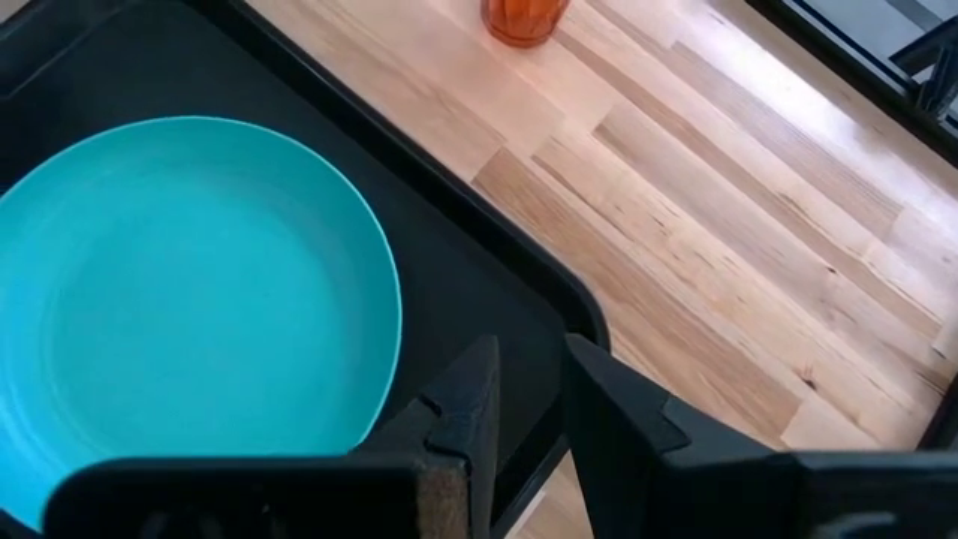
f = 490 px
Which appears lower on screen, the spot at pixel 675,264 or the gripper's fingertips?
the gripper's fingertips
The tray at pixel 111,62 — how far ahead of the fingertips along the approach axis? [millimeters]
269 millimeters
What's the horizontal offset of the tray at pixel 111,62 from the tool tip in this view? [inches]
left by 10.8 inches
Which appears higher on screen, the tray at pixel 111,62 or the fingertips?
the tray at pixel 111,62
